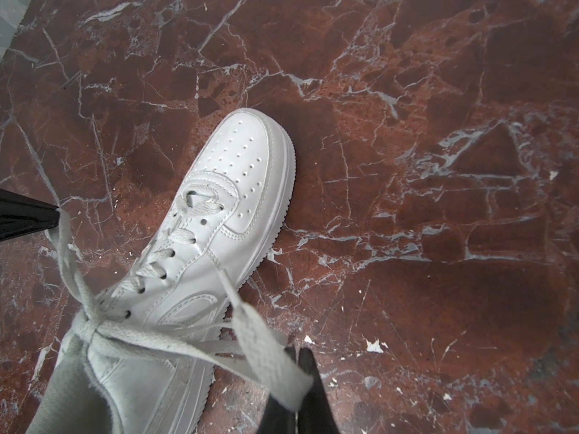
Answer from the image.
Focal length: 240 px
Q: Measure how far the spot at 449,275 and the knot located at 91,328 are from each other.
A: Approx. 22.3cm
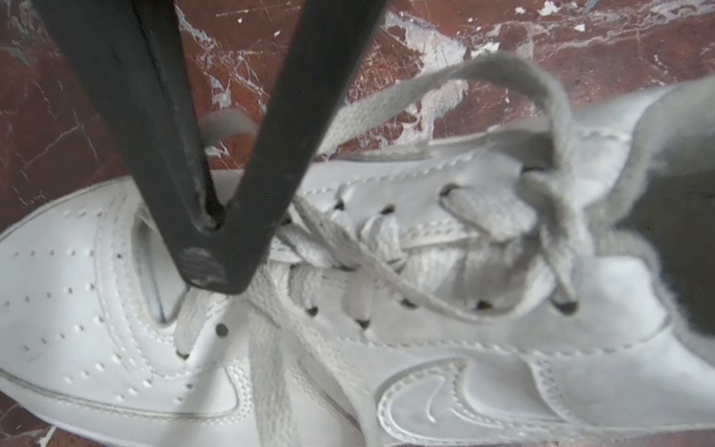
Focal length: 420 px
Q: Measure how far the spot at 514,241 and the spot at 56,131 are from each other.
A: Approx. 20.0cm
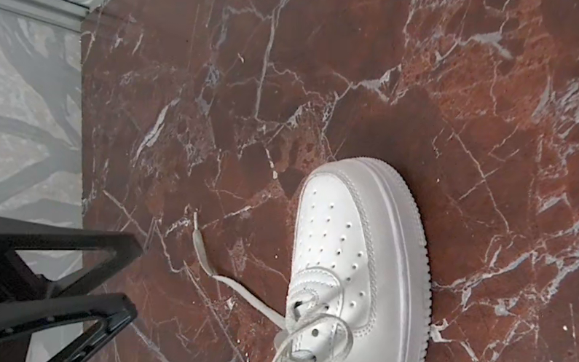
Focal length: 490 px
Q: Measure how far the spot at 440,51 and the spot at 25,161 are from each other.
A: Approx. 67.3cm
